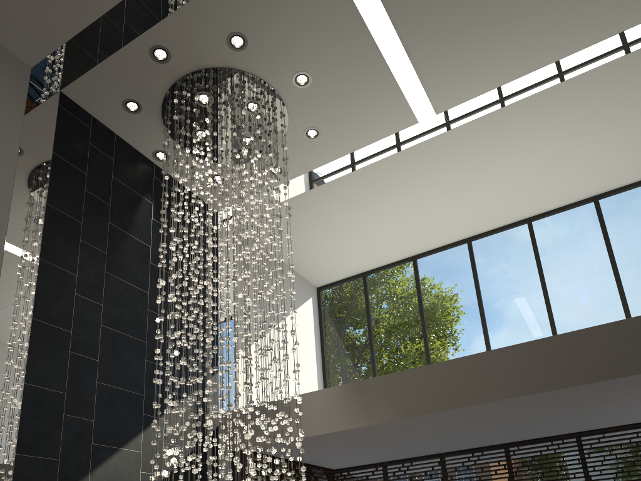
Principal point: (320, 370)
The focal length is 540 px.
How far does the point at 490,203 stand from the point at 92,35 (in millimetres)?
5085

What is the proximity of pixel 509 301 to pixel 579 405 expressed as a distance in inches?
101

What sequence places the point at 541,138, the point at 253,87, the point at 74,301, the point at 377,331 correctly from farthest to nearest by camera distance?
the point at 377,331, the point at 541,138, the point at 253,87, the point at 74,301

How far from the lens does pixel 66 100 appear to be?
17.2 feet

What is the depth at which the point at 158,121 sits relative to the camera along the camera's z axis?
18.4ft

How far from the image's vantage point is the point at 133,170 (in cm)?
586

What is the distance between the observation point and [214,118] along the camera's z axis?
5.63 metres

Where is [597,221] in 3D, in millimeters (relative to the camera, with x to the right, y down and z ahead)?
(3717, -1996, 7244)

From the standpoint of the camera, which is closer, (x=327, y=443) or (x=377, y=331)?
(x=327, y=443)

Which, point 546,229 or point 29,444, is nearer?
point 29,444

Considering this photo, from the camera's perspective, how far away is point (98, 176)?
5.38 meters

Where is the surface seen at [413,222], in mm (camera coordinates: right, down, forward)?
(1314, -2095, 7632)

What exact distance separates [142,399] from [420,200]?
442cm

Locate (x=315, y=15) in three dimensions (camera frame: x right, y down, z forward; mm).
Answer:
(-40, -3049, 4648)

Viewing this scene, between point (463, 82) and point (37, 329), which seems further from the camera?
point (463, 82)

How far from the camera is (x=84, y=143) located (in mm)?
5316

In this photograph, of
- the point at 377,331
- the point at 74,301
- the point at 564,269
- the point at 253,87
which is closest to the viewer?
the point at 74,301

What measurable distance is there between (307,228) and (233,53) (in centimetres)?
288

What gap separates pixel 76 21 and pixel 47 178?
1.31m

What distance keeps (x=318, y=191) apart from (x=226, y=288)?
260 cm

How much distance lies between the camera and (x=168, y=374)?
4.25 m

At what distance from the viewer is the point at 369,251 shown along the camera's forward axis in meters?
8.29

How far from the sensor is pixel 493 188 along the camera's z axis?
7.03m
